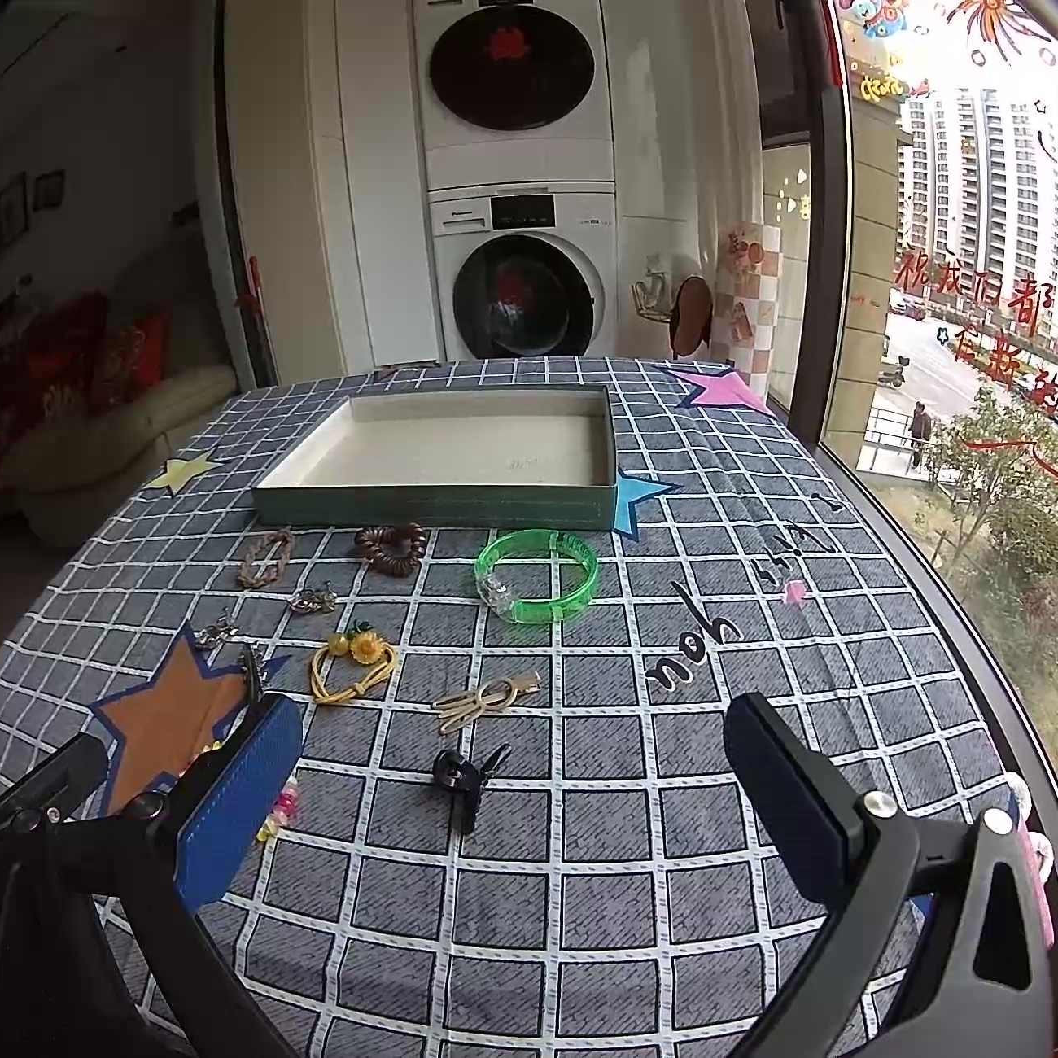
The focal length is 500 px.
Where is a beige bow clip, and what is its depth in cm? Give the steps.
Location: (494, 696)
Edge pixels: (440, 717), (541, 680)
Size in pixels = √((541 − 440)² + (717 − 680)²) = 108 px
True size ≈ 5.3 cm
Distance = focal length × true size / size in pixels = 500 × 5.3 / 108 = 24.5 cm
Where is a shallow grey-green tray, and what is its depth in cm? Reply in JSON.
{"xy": [494, 456], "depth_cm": 43.6}
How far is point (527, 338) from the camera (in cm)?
145.7
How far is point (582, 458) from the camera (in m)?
0.425
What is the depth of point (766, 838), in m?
0.170
